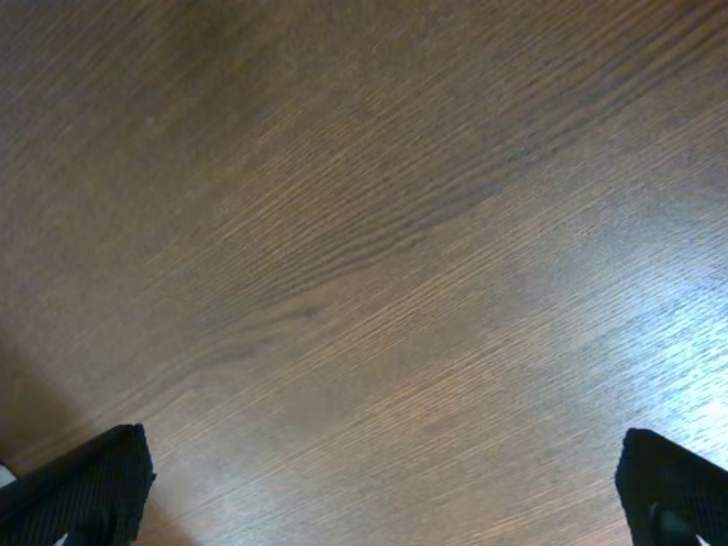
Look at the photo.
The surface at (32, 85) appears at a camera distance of 28.6 cm.
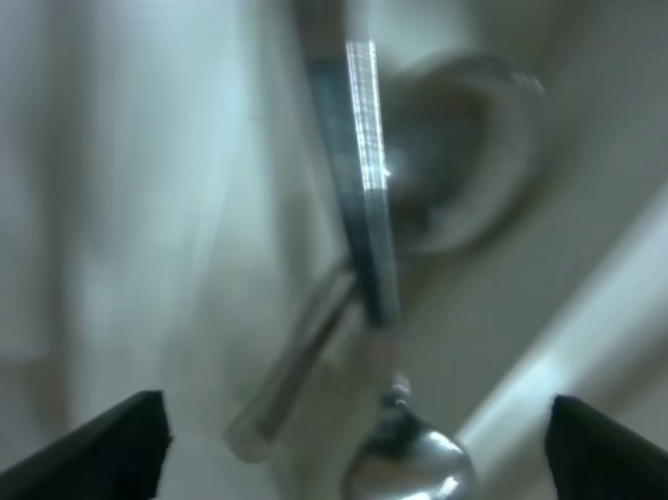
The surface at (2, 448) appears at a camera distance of 21.3 cm.
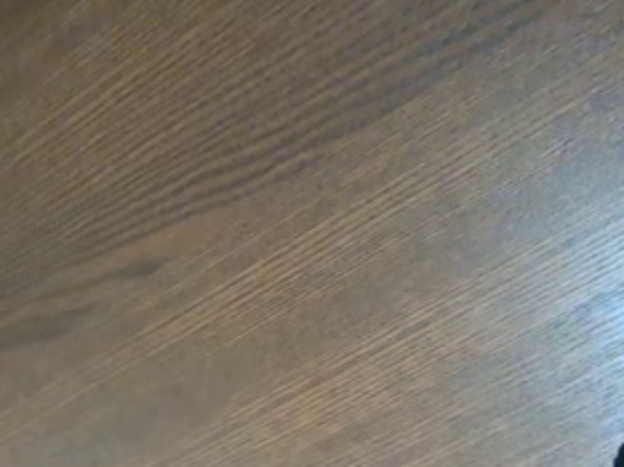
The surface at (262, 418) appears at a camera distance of 30.8 cm.
